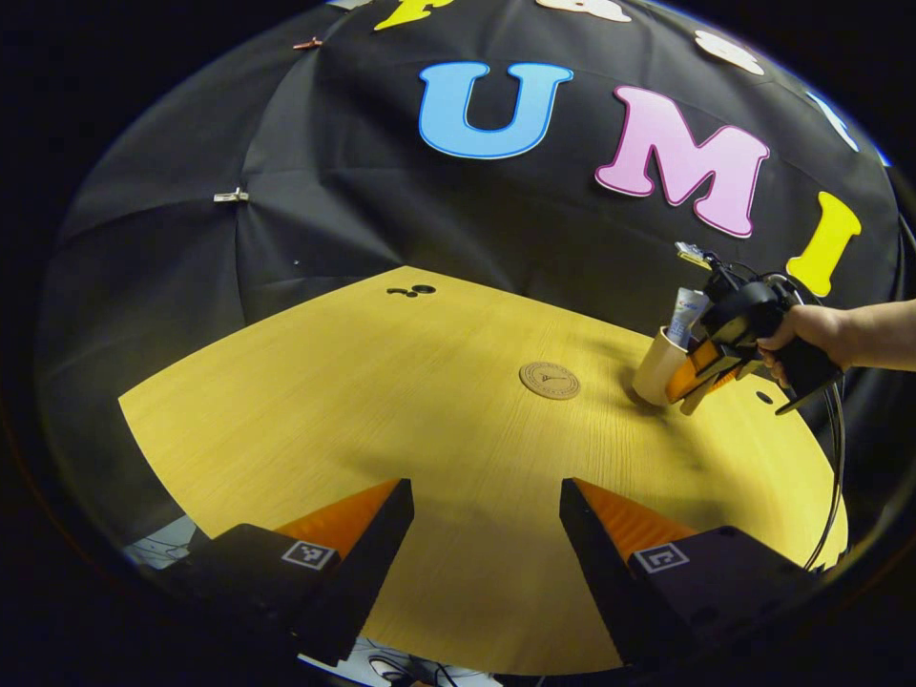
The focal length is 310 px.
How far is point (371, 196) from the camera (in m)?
0.599
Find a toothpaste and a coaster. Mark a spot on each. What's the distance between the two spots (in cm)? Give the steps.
Toothpaste: pixel (693, 301), depth: about 32.7 cm
Coaster: pixel (549, 378), depth: about 42.3 cm
Offset in the image plane: about 21.2 cm
Depth offset = 42.3 - 32.7 = 9.6 cm
Total distance = sqrt(offset in the image plane^2 + depth offset^2) = sqrt(21.2^2 + 9.6^2) = 23.3 cm
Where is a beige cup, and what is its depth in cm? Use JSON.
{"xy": [663, 359], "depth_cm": 35.2}
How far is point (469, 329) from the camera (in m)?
0.513
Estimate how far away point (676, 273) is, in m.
0.560
